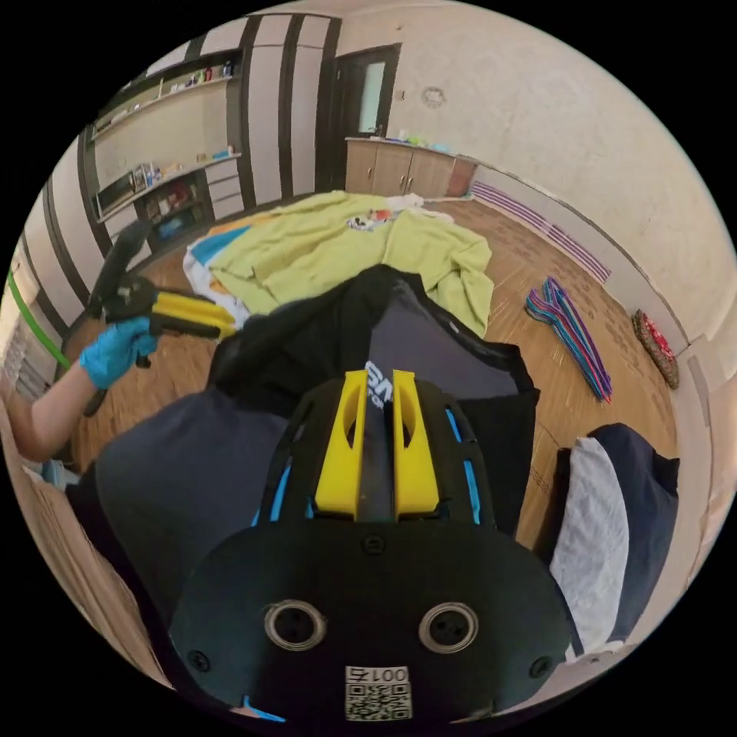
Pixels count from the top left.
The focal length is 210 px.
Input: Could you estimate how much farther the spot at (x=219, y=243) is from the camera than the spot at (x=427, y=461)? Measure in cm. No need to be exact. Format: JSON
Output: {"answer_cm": 43}
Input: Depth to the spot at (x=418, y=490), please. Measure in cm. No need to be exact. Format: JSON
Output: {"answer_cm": 6}
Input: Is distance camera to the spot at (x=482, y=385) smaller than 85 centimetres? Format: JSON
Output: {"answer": true}
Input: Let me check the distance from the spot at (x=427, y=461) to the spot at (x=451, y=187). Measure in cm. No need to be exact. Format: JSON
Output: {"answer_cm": 208}
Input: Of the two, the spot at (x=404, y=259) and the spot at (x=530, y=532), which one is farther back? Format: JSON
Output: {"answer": "spot at (x=404, y=259)"}
